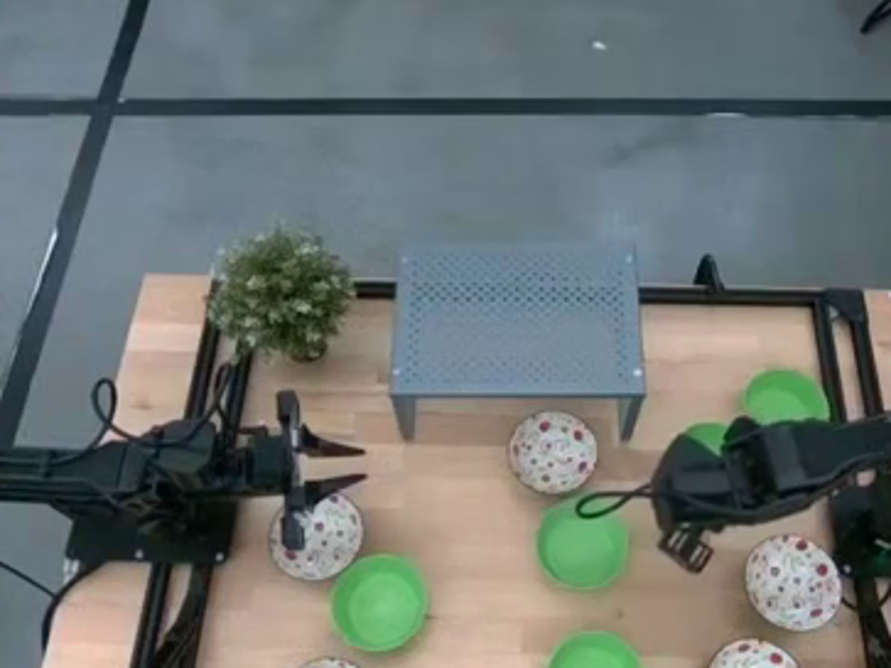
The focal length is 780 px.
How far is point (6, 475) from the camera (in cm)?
85.1
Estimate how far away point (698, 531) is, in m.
0.873
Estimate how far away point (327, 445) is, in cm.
91.5
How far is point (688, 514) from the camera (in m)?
0.758
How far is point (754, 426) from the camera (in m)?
0.895
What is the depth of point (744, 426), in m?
0.893
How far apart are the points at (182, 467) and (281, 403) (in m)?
0.143
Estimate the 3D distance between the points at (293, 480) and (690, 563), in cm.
46.2
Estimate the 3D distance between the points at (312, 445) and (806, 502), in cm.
53.9
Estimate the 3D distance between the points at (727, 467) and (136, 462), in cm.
63.7
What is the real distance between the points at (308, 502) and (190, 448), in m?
0.141
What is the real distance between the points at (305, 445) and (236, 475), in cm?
8.1
